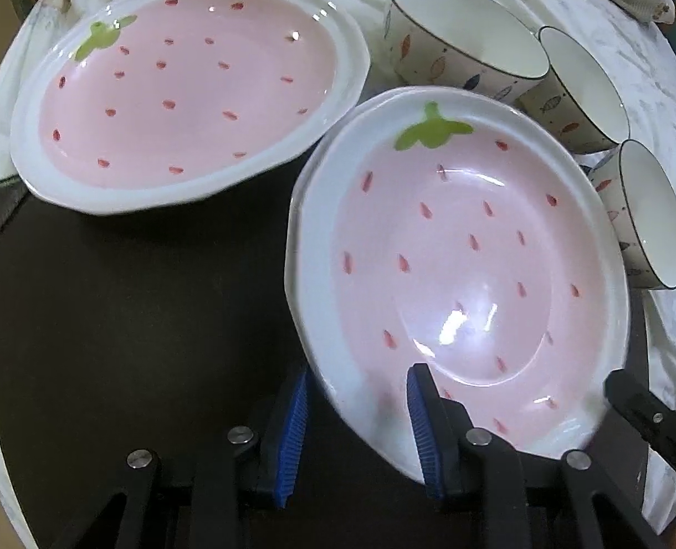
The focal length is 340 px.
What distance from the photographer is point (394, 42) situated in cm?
16.2

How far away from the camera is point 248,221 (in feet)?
0.504

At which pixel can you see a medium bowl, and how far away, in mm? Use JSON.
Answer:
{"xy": [585, 85], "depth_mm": 216}

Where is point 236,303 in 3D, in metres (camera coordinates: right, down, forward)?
(-0.045, 0.012, 0.146)

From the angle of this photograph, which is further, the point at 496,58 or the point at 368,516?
the point at 496,58

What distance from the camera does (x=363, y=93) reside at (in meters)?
0.184

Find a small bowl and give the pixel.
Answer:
[649,213]

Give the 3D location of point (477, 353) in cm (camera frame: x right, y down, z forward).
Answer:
(6.6, 3.7, 14.8)

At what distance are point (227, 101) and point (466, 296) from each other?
160 mm

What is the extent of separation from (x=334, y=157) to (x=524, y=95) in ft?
0.596

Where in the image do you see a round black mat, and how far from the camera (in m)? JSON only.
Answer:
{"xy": [134, 318], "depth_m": 0.134}

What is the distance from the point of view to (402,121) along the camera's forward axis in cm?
14.5

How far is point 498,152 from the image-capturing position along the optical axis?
16.5cm

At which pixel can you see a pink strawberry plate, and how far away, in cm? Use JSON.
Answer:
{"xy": [466, 273], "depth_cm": 15.7}

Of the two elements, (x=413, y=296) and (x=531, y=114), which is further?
(x=531, y=114)

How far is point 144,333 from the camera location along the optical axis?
0.134m

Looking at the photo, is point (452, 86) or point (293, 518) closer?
point (293, 518)

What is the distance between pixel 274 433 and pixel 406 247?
10.4cm

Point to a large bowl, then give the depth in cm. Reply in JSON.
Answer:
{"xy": [466, 35], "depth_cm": 20.5}

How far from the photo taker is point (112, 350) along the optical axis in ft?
0.422

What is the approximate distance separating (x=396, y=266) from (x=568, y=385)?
0.115 m

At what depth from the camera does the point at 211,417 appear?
135 mm
